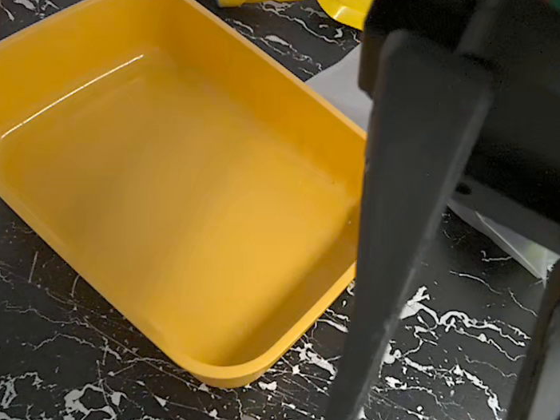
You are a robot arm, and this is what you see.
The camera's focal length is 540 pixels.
<question>Which sits in front relative to the camera, the spot at pixel (x=471, y=316) or the spot at pixel (x=104, y=77)?</question>
<answer>the spot at pixel (x=471, y=316)</answer>
<question>Which sits in front relative to the camera, the spot at pixel (x=140, y=243) or the spot at pixel (x=371, y=151)?</question>
<answer>the spot at pixel (x=371, y=151)</answer>
<question>Guess how far the spot at pixel (x=68, y=410) is from the lens.</question>
<answer>41.2 centimetres</answer>
<question>How far off is the spot at pixel (x=104, y=77) from the spot at pixel (x=514, y=315)?</question>
<answer>45.3 centimetres</answer>
